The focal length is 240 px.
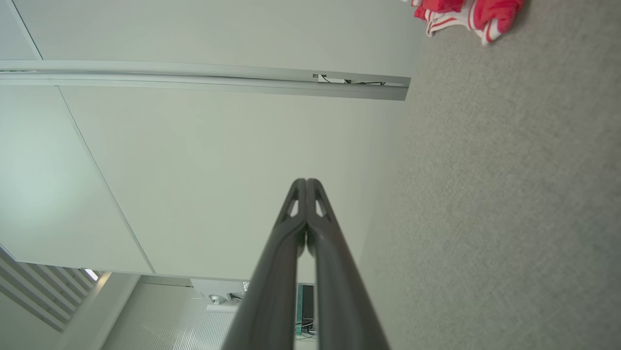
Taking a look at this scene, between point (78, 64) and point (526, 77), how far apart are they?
928 millimetres

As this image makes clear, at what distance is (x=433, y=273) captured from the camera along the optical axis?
23.5 centimetres

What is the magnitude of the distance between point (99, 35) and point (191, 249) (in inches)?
33.92

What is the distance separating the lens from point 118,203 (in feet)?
3.023

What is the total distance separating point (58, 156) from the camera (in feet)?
2.612

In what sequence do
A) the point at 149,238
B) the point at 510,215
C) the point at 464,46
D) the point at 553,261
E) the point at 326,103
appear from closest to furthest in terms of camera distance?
1. the point at 553,261
2. the point at 510,215
3. the point at 464,46
4. the point at 326,103
5. the point at 149,238

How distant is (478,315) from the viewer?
17.4 centimetres

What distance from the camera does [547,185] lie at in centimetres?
12.8

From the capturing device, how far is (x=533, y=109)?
0.138m

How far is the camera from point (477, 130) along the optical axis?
0.186m

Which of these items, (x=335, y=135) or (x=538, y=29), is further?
(x=335, y=135)

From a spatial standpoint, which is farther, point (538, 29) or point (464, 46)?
point (464, 46)

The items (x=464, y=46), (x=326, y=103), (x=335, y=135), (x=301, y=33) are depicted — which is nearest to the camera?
(x=464, y=46)

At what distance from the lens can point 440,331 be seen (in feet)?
0.711

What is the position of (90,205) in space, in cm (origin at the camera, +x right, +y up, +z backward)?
(-88.5, -13.7, -93.1)

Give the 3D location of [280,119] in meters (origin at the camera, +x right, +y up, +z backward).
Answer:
(-0.082, 0.153, -0.695)

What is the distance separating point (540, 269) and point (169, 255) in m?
1.314

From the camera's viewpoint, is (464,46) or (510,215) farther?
(464,46)

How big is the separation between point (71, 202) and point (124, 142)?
464 millimetres

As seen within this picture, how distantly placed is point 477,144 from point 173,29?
67.7 centimetres

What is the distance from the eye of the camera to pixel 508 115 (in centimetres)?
15.6

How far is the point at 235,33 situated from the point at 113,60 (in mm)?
345

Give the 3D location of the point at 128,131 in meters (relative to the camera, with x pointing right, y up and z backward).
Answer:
(-0.565, 0.128, -0.731)
